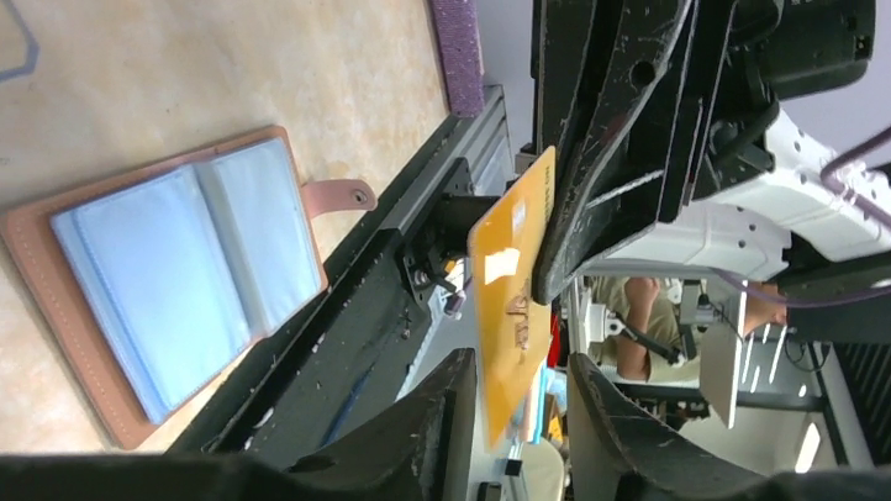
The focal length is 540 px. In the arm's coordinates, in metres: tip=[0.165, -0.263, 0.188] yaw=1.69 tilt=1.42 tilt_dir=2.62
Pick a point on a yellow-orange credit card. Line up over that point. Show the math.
Yellow-orange credit card: pixel (506, 235)
Where the gripper would land: (48, 352)
Error right in the picture ≈ -0.010 m (as if seen from straight overhead; perspective puts the point's pixel right of the landing spot)
Error up in the picture ≈ 0.034 m
Picture right, in the arm's axes = (cos(yaw), sin(yaw)) = (cos(1.69), sin(1.69)) = (-0.119, 0.993)
Picture up, in the arm's axes = (-sin(yaw), cos(yaw)) = (-0.993, -0.119)
Move = error right * picture right + error up * picture up = -0.010 * (-0.119, 0.993) + 0.034 * (-0.993, -0.119) = (-0.033, -0.014) m
New position = tip + move = (0.165, -0.263) + (-0.033, -0.014) = (0.132, -0.277) m
Distance to move = sqrt((-0.033)^2 + (-0.014)^2) = 0.036 m
Lined up already (within 0.02 m)? 0.036 >= 0.02, so no
